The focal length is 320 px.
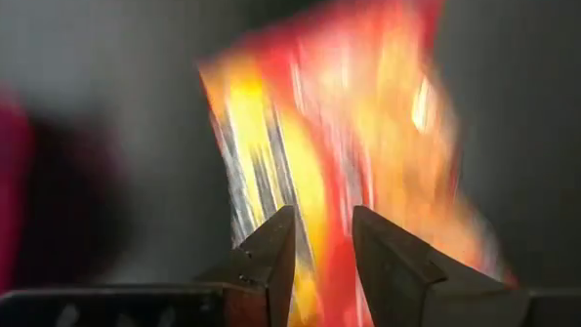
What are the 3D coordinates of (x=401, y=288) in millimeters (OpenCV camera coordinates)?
(24, 27, 67)

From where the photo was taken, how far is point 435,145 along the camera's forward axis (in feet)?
0.468

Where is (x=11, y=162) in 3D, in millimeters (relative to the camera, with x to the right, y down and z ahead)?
(-176, -1, 201)

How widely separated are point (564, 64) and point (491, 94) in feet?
0.100

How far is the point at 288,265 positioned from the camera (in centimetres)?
8.2

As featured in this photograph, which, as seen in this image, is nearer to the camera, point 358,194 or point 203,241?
point 358,194

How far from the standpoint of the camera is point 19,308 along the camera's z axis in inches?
1.43

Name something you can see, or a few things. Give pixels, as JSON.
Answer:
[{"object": "packet", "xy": [352, 112]}]

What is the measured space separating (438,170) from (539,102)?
0.051 meters

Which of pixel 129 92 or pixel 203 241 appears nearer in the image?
pixel 203 241

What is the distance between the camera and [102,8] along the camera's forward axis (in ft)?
0.667

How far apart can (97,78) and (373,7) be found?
17.0 centimetres

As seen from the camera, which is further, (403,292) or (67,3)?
(67,3)

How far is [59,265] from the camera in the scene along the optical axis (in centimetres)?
19.5

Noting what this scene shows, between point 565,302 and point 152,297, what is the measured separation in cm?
4.6

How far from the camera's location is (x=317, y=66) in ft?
0.523

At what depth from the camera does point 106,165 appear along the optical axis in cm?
19.2

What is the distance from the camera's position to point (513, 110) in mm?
136
